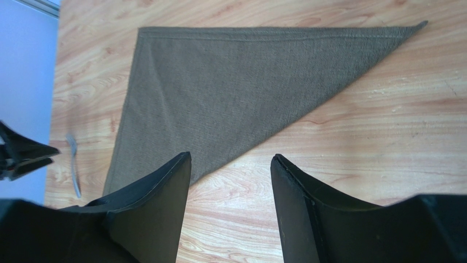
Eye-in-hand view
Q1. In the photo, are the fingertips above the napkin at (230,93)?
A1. no

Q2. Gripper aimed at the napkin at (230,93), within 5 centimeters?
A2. no

